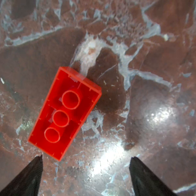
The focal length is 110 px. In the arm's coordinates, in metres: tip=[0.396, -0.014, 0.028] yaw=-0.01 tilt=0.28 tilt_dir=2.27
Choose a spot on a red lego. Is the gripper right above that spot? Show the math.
Red lego: pixel (65, 113)
Where the gripper would land: (86, 147)
Offset right in the image ≈ -0.011 m
Offset up in the image ≈ 0.043 m
Image right, in the arm's axes = (cos(yaw), sin(yaw)) = (cos(-0.01), sin(-0.01)) = (1.000, -0.010)
Image up, in the arm's axes = (-sin(yaw), cos(yaw)) = (0.010, 1.000)
Move = offset right × image right + offset up × image up = -0.011 × (1.000, -0.010) + 0.043 × (0.010, 1.000) = (-0.011, 0.043) m
Goal = tip + move = (0.396, -0.014) + (-0.011, 0.043) = (0.385, 0.029) m
Distance to move = √((-0.011)² + 0.043²) = 0.044 m
Lined up (within 0.02 m)? 0.044 ≥ 0.02, so no
